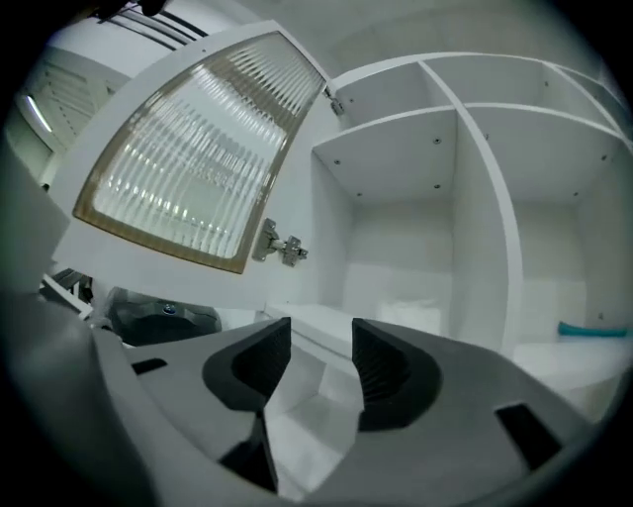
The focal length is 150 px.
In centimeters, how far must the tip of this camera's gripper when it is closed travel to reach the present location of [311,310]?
14.0

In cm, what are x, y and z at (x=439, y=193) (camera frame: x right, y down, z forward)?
(29.9, -13.9, 29.7)

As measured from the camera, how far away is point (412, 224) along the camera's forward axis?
0.346 meters

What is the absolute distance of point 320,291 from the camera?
32.6 centimetres

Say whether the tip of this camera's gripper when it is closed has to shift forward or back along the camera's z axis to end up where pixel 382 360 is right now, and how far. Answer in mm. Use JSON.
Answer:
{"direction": "back", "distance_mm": 31}

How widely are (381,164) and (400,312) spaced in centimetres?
33.3

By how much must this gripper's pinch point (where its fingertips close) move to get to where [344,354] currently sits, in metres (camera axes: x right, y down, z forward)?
(0.032, 0.047, 0.019)

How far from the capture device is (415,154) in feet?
0.744

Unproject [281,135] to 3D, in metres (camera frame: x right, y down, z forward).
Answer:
(-0.065, -0.202, 0.222)

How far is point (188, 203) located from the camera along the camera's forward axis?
0.131 m

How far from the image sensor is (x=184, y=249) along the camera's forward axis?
13.0 cm

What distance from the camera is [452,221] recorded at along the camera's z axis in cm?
27.8

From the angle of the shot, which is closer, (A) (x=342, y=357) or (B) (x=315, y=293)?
(A) (x=342, y=357)

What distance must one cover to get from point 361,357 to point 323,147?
1.131 ft

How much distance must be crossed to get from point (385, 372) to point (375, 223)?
1.281 ft

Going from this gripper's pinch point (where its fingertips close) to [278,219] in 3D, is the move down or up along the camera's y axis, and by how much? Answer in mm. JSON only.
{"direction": "up", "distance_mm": 101}

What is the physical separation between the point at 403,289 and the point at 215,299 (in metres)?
0.365

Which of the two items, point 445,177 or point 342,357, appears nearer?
point 342,357

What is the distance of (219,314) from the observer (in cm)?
62.3

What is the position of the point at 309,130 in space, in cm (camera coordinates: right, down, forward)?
(-2.0, -25.9, 27.3)

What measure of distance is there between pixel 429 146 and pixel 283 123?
0.268 metres

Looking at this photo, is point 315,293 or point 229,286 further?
point 315,293

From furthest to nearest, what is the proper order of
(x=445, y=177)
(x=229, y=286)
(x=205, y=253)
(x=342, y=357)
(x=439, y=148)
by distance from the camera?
(x=445, y=177) → (x=439, y=148) → (x=229, y=286) → (x=205, y=253) → (x=342, y=357)

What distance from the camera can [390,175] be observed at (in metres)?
0.303

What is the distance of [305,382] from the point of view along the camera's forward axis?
0.933 ft

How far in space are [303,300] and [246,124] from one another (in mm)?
316

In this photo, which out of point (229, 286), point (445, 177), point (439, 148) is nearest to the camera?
point (229, 286)
